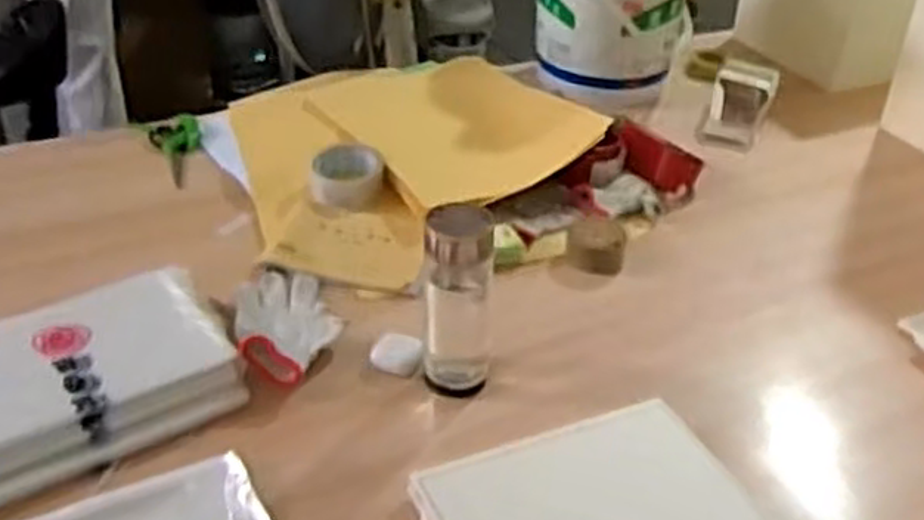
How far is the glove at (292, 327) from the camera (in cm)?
109.1
